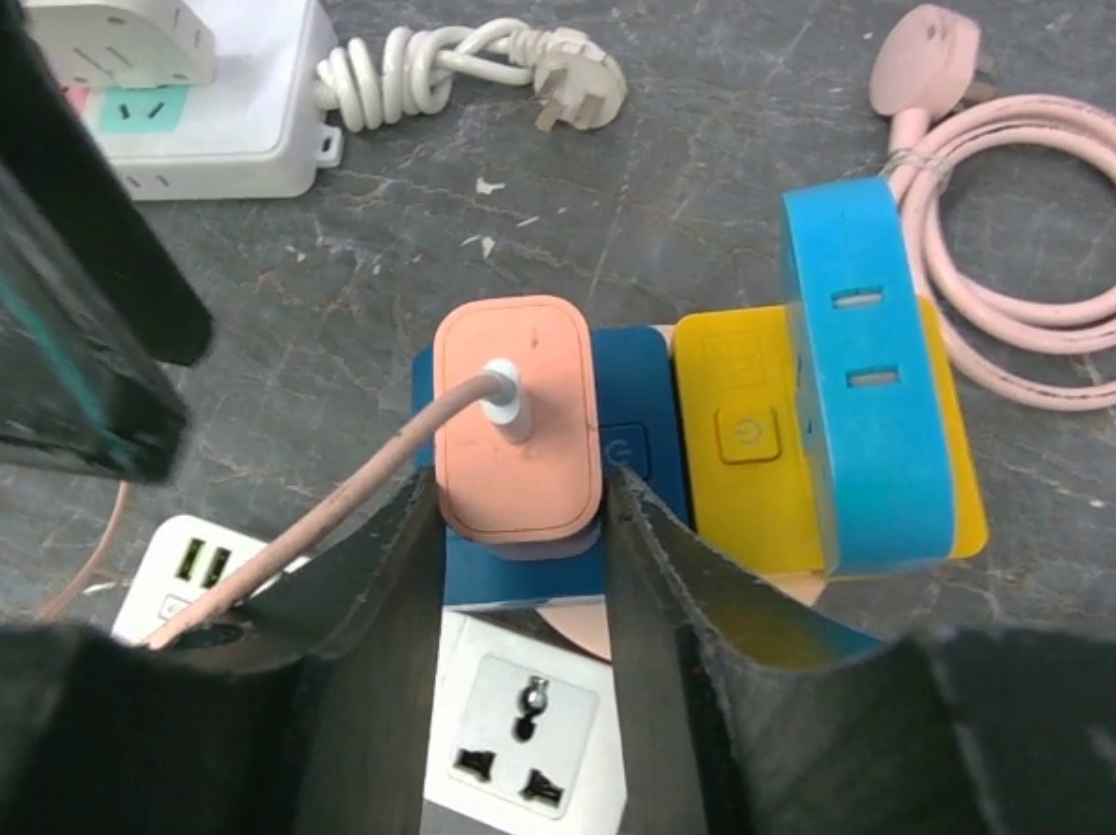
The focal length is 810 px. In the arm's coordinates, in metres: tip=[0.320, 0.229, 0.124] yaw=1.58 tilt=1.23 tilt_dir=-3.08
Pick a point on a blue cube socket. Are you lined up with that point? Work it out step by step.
Blue cube socket: pixel (488, 583)
Where the gripper would land, going straight down: (523, 481)
Error right in the picture ≈ -0.011 m
Error up in the picture ≈ -0.015 m
Picture right, in the arm's axes = (cos(yaw), sin(yaw)) = (cos(1.58), sin(1.58)) = (-0.009, 1.000)
Picture up, in the arm's axes = (-sin(yaw), cos(yaw)) = (-1.000, -0.009)
Move = error right * picture right + error up * picture up = -0.011 * (-0.009, 1.000) + (-0.015) * (-1.000, -0.009) = (0.015, -0.011) m
New position = tip + move = (0.320, 0.229) + (0.015, -0.011) = (0.335, 0.218) m
Distance to move = sqrt(0.015^2 + (-0.011)^2) = 0.019 m
Lined up (within 0.02 m)? 0.019 < 0.02, so yes
